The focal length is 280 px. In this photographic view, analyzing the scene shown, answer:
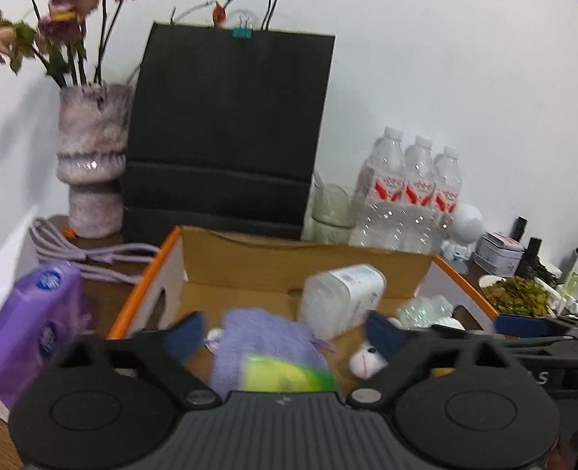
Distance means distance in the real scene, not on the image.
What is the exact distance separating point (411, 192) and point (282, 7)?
0.39 m

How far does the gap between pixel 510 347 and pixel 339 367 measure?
194 millimetres

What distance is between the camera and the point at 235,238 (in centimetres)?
30.9

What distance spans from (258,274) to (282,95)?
0.733ft

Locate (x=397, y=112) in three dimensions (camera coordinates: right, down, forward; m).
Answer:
(0.194, -0.221, 0.446)

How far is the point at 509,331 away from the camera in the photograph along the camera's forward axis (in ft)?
0.60

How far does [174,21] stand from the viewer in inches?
12.21

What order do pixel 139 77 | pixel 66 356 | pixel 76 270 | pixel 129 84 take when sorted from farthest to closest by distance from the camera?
pixel 129 84 → pixel 139 77 → pixel 76 270 → pixel 66 356

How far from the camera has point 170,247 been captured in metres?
0.26

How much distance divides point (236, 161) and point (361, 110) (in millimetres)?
244

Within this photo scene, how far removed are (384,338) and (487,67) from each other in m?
0.62

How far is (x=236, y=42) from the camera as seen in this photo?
0.30 metres

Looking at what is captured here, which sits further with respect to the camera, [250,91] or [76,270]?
[250,91]

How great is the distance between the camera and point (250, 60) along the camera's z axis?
31.1cm

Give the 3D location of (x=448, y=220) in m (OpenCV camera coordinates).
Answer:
(0.302, -0.031, 0.476)

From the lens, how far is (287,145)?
1.137 feet

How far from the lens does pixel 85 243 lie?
1.172 feet

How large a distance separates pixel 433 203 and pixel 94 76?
1.943 feet

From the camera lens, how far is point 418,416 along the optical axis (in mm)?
48

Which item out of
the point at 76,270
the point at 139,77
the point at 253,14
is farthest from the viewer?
the point at 253,14

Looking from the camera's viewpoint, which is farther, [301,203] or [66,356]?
[301,203]

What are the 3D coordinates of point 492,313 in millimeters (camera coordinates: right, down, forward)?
(213, 80, 231)

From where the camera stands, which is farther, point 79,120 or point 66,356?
point 79,120
